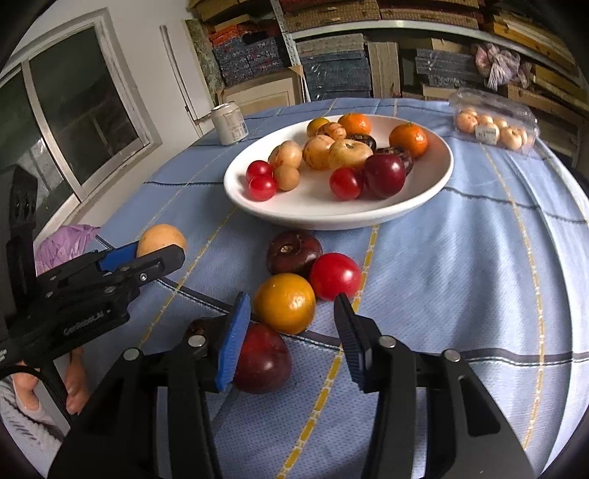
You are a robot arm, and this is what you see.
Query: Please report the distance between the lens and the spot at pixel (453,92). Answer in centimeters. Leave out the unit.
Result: 74.2
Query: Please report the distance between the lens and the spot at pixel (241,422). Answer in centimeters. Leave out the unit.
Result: 10.2
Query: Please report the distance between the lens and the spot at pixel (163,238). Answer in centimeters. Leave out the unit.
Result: 14.9
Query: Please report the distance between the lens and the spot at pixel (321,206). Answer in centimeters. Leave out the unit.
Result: 20.7
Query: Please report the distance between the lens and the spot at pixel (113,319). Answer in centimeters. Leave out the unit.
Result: 8.3
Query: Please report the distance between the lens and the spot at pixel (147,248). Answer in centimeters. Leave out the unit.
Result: 14.4
